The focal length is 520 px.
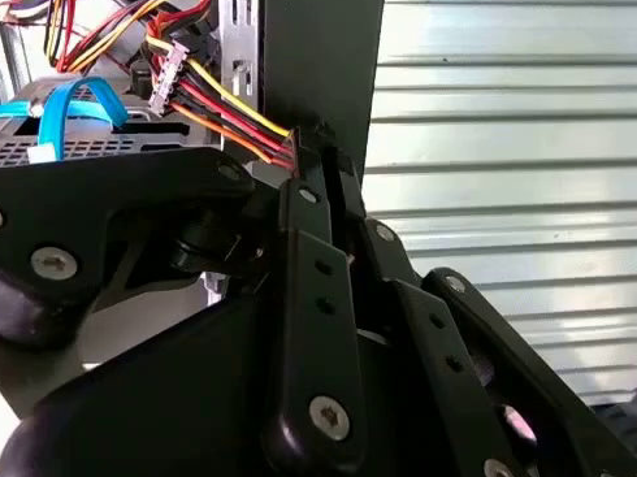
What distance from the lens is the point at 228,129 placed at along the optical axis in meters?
0.16

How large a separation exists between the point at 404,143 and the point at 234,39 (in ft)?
0.79

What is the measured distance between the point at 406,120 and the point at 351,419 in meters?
0.32

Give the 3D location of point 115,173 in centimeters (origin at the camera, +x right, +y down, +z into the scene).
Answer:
(-3.7, -1.2, 9.1)

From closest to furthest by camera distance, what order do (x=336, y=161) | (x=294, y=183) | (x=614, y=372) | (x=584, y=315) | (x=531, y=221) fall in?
1. (x=294, y=183)
2. (x=336, y=161)
3. (x=531, y=221)
4. (x=584, y=315)
5. (x=614, y=372)

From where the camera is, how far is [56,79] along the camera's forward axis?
0.28m

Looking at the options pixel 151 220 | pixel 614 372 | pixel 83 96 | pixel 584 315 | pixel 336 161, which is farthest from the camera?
pixel 614 372

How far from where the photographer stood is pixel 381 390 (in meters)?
0.09

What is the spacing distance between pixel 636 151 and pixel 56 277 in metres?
0.45

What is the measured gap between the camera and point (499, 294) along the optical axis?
47.6cm

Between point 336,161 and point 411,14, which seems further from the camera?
point 411,14

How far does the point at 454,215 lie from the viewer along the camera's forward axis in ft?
1.37

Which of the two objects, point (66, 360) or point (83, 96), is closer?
point (66, 360)

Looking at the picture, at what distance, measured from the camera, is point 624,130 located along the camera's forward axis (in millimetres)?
398

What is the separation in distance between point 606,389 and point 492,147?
13.59 inches

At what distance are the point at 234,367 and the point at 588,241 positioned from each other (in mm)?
453

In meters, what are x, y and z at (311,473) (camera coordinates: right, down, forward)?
(-0.001, 0.027, 0.062)

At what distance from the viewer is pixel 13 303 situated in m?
0.07

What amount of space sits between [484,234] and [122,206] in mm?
389

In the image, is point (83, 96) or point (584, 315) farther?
point (584, 315)

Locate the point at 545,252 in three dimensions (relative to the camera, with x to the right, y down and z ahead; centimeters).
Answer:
(19.5, 1.2, 45.7)

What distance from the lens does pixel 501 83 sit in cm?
36.0

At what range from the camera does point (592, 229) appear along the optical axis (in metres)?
0.45
